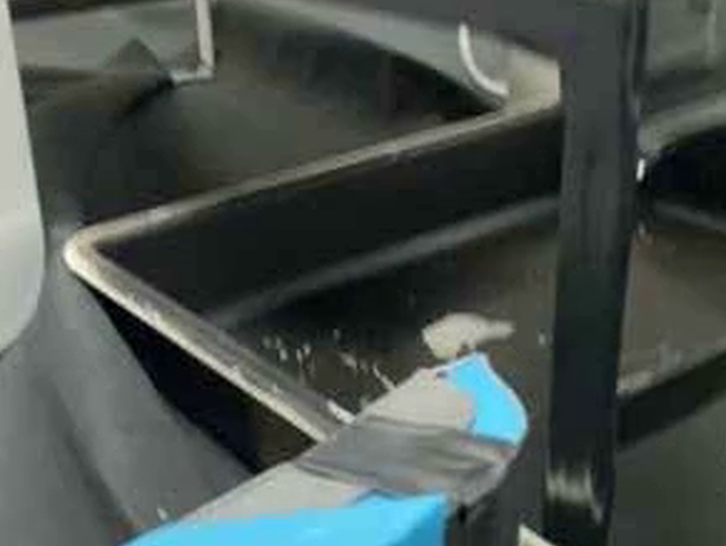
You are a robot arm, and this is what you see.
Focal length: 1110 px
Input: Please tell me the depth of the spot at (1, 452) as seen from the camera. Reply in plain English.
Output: The spot at (1, 452) sits 0.310 m from the camera.
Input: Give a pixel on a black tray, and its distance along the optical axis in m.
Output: (360, 295), 0.406 m
